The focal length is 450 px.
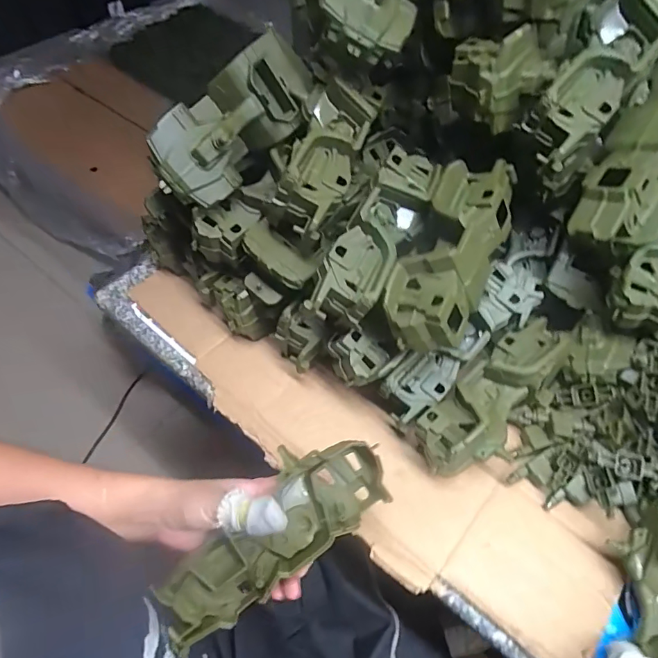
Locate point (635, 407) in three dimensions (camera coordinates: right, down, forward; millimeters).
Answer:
(296, 76, 414)

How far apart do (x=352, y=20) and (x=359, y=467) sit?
0.35 meters

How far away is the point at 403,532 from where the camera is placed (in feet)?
1.30

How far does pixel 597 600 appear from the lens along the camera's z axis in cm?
37.1

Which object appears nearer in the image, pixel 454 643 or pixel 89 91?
pixel 454 643

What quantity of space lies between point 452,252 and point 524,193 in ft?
0.65

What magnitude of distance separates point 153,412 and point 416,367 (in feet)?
3.53

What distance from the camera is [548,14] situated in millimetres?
326

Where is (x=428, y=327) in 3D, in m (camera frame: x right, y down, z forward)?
(0.078, -0.001, 0.346)

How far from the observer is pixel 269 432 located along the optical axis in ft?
1.48

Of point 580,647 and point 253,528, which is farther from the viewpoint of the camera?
point 580,647

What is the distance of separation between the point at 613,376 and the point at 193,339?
44.7 cm

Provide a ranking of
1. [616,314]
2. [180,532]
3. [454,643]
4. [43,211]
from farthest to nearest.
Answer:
[43,211] > [454,643] > [616,314] > [180,532]

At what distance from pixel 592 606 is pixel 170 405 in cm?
116.1

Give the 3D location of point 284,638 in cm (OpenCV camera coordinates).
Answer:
(-4.7, 33.5, 47.1)

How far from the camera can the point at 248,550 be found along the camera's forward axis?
0.33m

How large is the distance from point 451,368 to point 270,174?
0.28 m

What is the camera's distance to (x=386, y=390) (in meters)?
0.41

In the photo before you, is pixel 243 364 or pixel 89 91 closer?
pixel 243 364

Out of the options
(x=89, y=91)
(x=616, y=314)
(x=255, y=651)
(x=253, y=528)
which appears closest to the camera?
(x=253, y=528)

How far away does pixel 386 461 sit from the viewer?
430 millimetres

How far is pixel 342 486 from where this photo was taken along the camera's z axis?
343 millimetres

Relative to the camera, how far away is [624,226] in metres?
0.39
